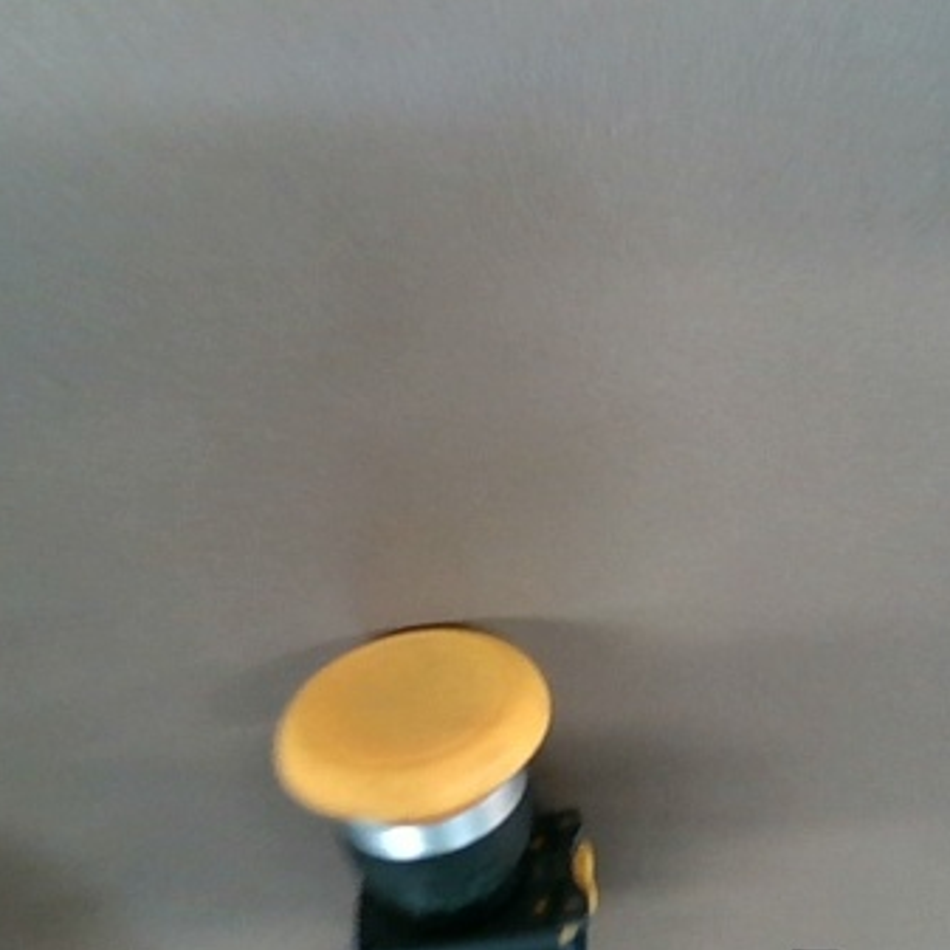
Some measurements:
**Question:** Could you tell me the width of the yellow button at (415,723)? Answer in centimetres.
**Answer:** Approx. 3.8 cm.

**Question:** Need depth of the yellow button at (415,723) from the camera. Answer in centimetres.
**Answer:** Approx. 15.4 cm.

